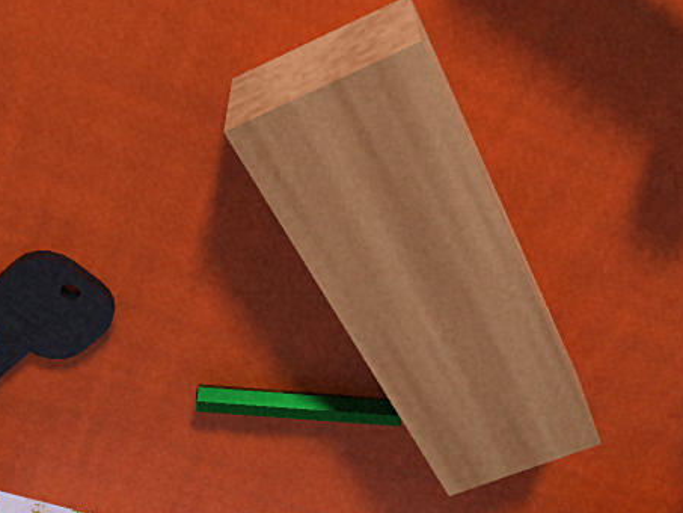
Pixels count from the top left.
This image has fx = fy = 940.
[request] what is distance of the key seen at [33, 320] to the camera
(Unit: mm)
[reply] about 196 millimetres
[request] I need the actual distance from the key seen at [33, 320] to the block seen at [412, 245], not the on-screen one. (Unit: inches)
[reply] about 3.3 inches
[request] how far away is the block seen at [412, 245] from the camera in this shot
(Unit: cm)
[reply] about 16.6 centimetres
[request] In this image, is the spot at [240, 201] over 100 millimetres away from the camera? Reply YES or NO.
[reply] YES
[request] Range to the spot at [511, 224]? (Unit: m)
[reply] about 0.189 metres
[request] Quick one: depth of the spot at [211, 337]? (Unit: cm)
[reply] about 20.3 centimetres
